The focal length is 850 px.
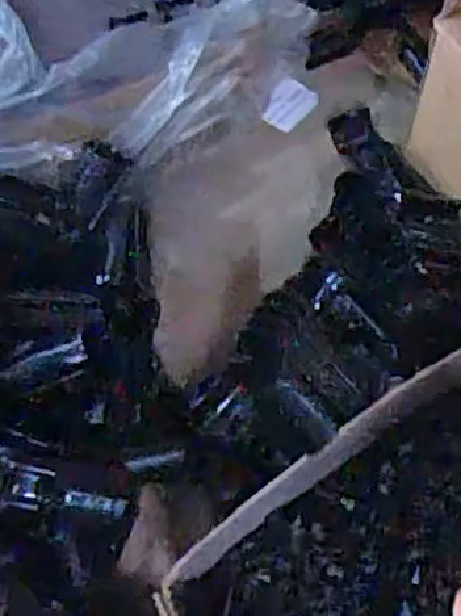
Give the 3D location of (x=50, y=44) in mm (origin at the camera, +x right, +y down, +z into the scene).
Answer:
(-139, -204, 643)

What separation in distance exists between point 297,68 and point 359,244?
0.17 meters

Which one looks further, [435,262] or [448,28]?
[435,262]

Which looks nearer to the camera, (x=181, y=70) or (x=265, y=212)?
(x=181, y=70)

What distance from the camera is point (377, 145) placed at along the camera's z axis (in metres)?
0.58

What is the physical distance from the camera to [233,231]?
0.58 meters

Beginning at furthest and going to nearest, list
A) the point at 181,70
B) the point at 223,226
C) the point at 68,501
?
the point at 223,226
the point at 181,70
the point at 68,501

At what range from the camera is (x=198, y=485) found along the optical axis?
47.9 cm

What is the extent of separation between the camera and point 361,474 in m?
0.46

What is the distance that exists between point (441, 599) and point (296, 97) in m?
0.35

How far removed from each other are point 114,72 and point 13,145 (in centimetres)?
7.6

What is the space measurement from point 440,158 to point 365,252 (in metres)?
0.07

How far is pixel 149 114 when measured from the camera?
0.52 m

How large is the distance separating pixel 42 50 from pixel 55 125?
0.16 metres

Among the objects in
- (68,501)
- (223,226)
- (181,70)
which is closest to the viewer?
(68,501)

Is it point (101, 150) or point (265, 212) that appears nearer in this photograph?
point (101, 150)

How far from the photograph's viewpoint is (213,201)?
0.58 meters

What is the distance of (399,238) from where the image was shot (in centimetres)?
52.8

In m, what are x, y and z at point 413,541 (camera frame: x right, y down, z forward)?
(0.095, 0.120, 0.451)

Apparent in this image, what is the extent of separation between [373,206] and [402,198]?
0.02 meters

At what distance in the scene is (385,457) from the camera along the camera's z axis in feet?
1.53

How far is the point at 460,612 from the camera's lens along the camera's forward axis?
30.5 cm

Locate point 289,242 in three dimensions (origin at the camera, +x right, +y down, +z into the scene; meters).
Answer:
(0.040, -0.045, 0.575)
